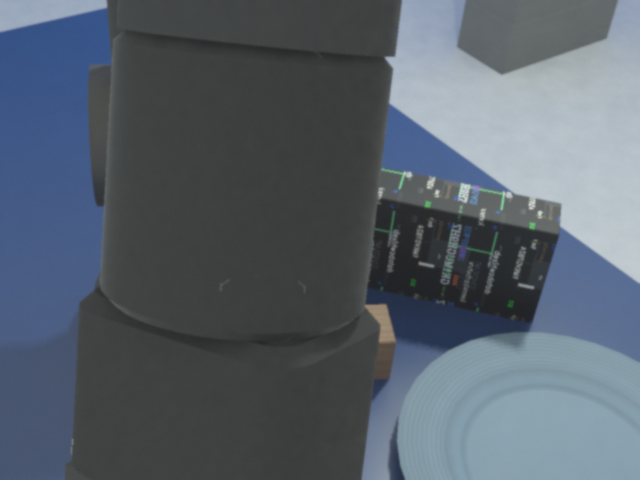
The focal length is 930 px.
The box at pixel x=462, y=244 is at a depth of 72 centimeters.
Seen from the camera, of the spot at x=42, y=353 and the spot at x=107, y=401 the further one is the spot at x=42, y=353.
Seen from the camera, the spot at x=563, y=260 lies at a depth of 82 centimeters.
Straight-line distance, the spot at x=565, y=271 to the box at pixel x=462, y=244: 14 centimeters.
